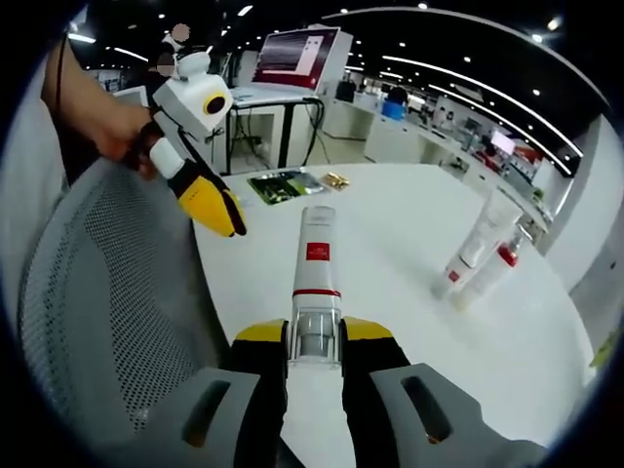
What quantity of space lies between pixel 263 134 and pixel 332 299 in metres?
2.085

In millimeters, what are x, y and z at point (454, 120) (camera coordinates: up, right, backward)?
(3002, 3839, -4048)

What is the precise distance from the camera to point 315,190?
0.446m

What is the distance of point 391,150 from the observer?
2.612 meters

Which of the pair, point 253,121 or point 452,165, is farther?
point 452,165

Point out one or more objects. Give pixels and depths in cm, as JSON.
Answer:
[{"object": "white table", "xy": [390, 224], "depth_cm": 41.2}]

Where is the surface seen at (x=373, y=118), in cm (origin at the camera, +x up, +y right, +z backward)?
(163.0, 87.3, -259.5)

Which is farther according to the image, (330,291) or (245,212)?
(245,212)

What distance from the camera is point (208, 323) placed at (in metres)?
0.194

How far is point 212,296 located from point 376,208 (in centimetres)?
37.5

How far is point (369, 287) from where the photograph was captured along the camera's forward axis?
0.281 metres

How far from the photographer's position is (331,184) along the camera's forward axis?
485mm

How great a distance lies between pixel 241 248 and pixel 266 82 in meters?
0.602

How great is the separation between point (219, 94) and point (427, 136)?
9.942 ft

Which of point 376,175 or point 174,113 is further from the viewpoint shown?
point 376,175

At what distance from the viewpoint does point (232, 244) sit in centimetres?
28.9

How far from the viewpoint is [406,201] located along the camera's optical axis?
516 mm

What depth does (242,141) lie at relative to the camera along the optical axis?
204.8cm
